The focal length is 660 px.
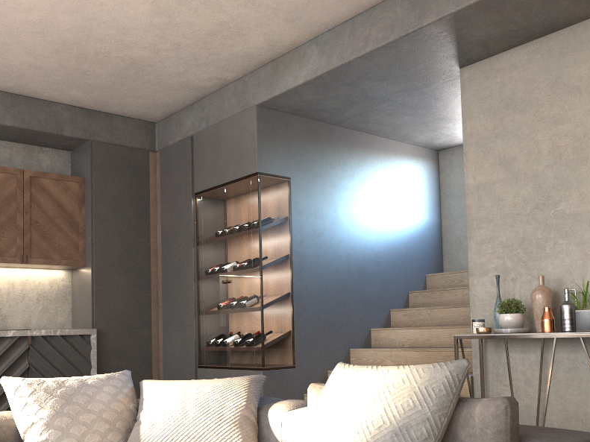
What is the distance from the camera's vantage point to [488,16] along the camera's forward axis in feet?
13.5

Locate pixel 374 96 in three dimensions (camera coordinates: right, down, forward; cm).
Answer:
(65, -100, 545)

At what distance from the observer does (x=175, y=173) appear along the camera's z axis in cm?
653

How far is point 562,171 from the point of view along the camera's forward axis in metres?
4.20

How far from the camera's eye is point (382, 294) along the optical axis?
6249 mm

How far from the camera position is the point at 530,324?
425 cm

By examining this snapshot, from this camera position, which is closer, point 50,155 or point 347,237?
point 347,237

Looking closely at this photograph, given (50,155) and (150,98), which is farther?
(50,155)

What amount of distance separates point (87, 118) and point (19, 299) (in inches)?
72.3

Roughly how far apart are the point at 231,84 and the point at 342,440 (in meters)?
4.60

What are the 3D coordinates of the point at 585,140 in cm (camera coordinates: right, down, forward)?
(180, -50, 411)

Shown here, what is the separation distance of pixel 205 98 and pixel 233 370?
2504mm

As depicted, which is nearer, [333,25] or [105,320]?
[333,25]

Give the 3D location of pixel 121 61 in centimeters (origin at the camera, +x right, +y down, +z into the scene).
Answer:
(-137, -126, 545)

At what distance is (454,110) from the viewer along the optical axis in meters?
5.83

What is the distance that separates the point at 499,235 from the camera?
4.51 m

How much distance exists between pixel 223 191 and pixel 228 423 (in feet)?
12.2

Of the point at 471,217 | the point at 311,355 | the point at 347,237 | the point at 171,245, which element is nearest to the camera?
the point at 471,217

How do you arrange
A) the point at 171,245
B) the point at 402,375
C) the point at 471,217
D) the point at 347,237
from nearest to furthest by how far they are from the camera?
the point at 402,375, the point at 471,217, the point at 347,237, the point at 171,245

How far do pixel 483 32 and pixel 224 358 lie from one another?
130 inches

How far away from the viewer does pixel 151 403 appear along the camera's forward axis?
2466mm

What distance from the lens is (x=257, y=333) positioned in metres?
5.34

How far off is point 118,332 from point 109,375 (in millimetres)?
3830
